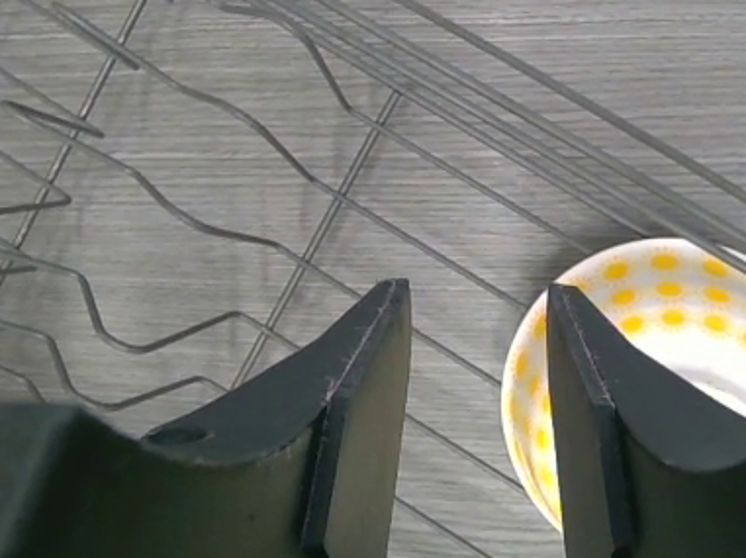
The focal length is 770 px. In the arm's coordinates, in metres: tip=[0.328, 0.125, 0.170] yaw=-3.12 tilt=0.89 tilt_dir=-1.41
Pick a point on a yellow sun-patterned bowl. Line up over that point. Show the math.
Yellow sun-patterned bowl: at (713, 324)
Where the gripper would land: (543, 253)
Error right in the image ≈ 0.063 m
Error up in the image ≈ -0.023 m
Image right, in the arm's axes = (cos(yaw), sin(yaw)) = (cos(-3.12), sin(-3.12)) = (-1.000, -0.022)
Image up, in the arm's axes = (-sin(yaw), cos(yaw)) = (0.022, -1.000)
Move = error right × image right + error up × image up = 0.063 × (-1.000, -0.022) + (-0.023) × (0.022, -1.000) = (-0.064, 0.022) m
New position = tip + move = (0.328, 0.125) + (-0.064, 0.022) = (0.264, 0.147) m
Distance to move = √((-0.064)² + 0.022²) = 0.068 m
Lined up already (within 0.02 m)? 0.068 ≥ 0.02, so no
